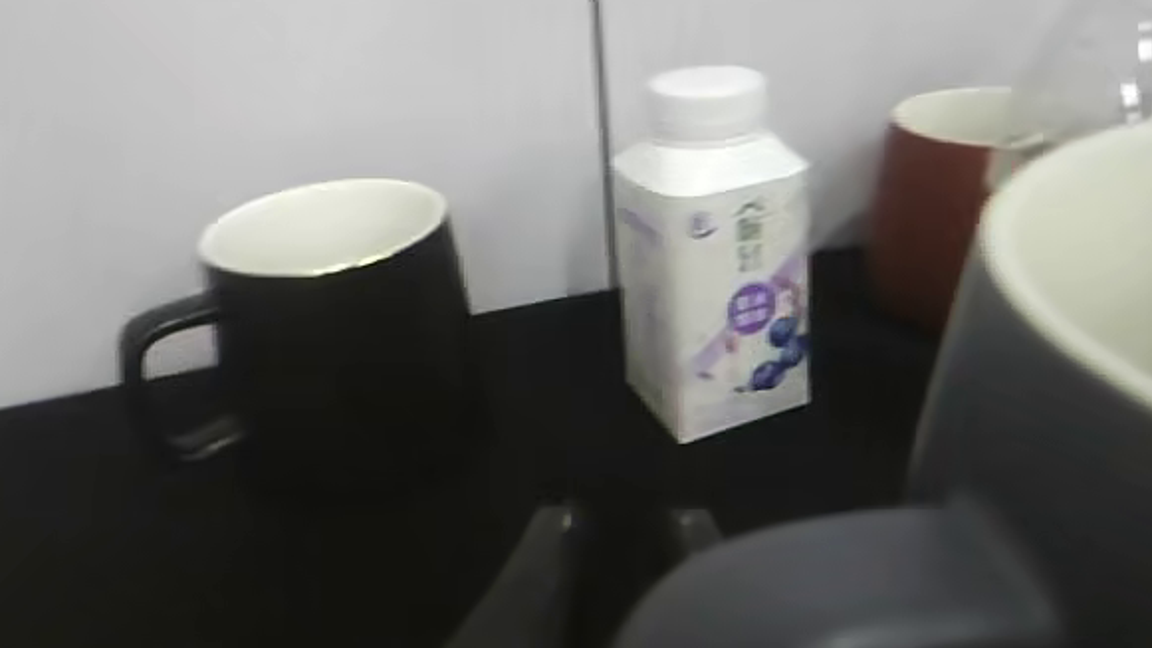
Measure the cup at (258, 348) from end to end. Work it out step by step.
Physical size ≈ 10.7 cm
Endpoints: (121, 366), (468, 321)
Apparent size = sqrt((468 - 121)^2 + (366 - 321)^2) = 350 px
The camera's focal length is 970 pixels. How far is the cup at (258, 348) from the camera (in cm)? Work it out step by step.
Distance = focal length * physical size / apparent size = 970 * 10.7 / 350 = 29.7 cm
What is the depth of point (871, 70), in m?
0.44
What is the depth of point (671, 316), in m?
0.32
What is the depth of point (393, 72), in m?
0.39
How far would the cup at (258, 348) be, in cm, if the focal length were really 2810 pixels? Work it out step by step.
Distance = focal length * physical size / apparent size = 2810 * 10.7 / 350 = 85.9 cm
